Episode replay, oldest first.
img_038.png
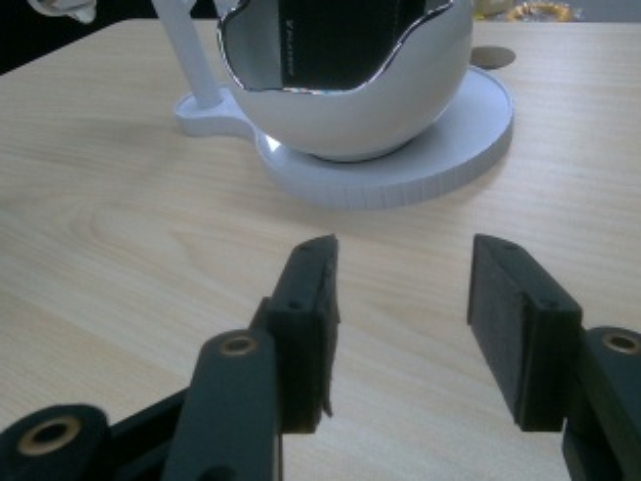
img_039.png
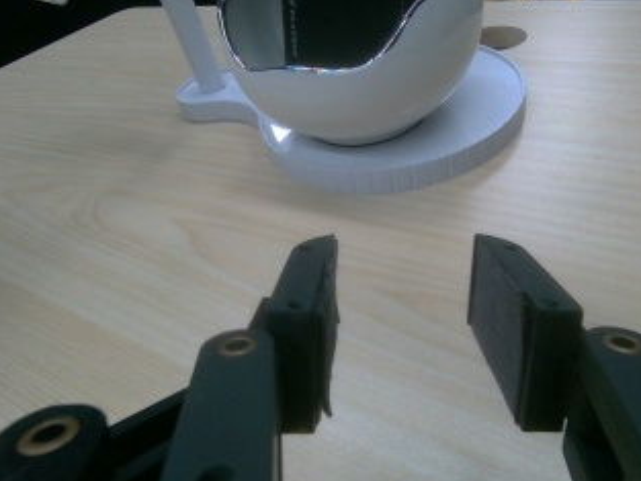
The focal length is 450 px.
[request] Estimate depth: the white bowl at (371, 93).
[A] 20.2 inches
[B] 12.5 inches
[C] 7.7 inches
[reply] [C] 7.7 inches
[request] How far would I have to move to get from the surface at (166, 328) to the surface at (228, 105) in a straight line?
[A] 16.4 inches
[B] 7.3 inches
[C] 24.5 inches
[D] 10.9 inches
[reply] [B] 7.3 inches
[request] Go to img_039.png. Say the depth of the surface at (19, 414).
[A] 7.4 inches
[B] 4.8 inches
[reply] [A] 7.4 inches
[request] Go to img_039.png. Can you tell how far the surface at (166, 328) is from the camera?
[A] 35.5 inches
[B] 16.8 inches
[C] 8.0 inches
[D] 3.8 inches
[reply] [C] 8.0 inches
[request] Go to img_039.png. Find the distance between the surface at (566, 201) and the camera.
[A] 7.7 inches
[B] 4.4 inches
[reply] [A] 7.7 inches
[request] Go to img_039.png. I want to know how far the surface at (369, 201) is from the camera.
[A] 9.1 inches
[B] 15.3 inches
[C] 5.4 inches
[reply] [A] 9.1 inches
